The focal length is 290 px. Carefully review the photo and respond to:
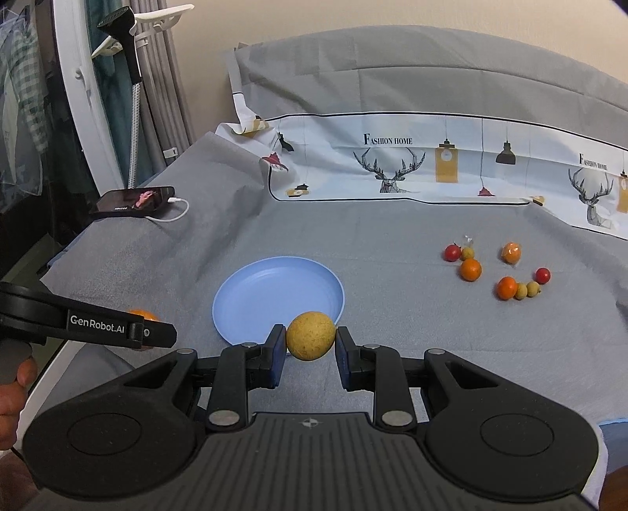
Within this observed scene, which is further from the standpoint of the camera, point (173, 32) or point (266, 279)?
point (173, 32)

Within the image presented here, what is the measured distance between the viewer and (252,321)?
425 millimetres

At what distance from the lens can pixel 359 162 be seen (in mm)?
747

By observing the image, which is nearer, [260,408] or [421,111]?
[260,408]

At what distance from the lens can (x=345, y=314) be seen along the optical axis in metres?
0.431

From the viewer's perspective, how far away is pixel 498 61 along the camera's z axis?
49.0cm

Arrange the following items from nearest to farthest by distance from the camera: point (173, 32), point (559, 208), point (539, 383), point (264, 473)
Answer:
point (264, 473) < point (539, 383) < point (559, 208) < point (173, 32)

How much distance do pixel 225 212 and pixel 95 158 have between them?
85.2 cm

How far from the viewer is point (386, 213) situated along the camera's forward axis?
629 millimetres

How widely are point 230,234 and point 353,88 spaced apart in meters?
0.480

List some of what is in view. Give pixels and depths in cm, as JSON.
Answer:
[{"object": "yellow-brown fruit", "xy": [311, 335], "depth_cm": 13.3}]

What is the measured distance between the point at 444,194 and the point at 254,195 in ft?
1.488

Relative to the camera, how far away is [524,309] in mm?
383

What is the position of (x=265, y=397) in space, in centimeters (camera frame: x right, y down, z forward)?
(-5.9, 16.8, 33.9)

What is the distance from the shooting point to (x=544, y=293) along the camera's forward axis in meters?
0.395

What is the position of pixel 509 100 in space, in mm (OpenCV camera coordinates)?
(491, -406, 524)

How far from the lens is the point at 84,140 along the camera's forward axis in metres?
0.822

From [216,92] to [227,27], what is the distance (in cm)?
26.8
